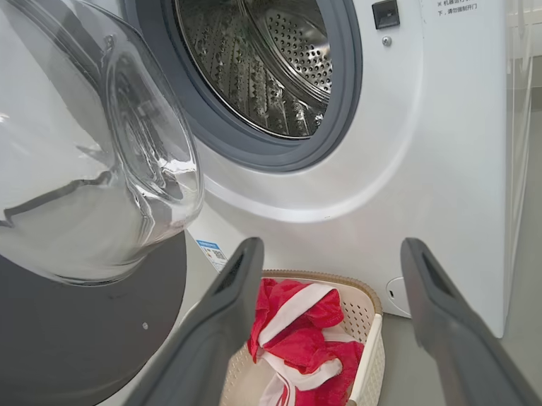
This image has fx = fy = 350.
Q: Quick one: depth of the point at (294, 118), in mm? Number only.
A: 674
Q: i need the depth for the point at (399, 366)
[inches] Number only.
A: 19.9
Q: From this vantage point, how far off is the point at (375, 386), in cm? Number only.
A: 42.6
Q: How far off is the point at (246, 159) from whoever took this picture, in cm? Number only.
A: 53.4
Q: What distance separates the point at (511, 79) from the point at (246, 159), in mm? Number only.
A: 364
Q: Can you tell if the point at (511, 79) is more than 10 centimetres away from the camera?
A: yes
